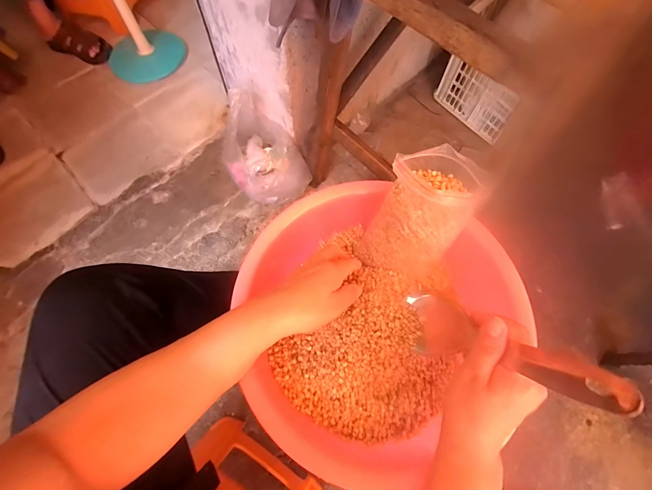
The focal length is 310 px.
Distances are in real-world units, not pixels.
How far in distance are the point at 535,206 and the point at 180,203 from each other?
3.582 ft

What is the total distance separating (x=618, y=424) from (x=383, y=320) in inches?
32.34

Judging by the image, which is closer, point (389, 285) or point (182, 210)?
point (389, 285)

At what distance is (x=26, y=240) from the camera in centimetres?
93.8

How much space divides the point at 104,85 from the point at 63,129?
19.0cm

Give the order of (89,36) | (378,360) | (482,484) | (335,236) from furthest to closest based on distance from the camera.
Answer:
1. (89,36)
2. (335,236)
3. (378,360)
4. (482,484)

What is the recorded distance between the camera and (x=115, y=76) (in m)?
1.01

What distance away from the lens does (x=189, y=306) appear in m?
0.44

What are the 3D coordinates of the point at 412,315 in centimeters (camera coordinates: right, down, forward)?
(9.9, 8.1, 35.5)

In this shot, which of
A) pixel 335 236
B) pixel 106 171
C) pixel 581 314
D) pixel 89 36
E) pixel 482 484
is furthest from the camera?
pixel 89 36

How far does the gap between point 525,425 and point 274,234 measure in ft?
2.64

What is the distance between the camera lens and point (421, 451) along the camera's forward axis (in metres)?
0.32

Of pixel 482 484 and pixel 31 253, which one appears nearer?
pixel 482 484

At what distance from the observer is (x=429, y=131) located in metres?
1.02

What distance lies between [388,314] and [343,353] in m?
0.07

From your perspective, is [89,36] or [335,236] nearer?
[335,236]

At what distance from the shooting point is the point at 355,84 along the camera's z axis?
0.79 m

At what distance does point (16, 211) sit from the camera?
929 millimetres

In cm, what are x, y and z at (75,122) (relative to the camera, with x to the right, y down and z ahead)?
(-78.1, -38.0, 96.0)

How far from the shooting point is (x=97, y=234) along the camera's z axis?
869 millimetres

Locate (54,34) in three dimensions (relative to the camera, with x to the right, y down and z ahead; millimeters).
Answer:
(-911, -705, 1037)

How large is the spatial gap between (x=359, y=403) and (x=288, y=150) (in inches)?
26.91

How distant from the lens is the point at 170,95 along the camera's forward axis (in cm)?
105.9
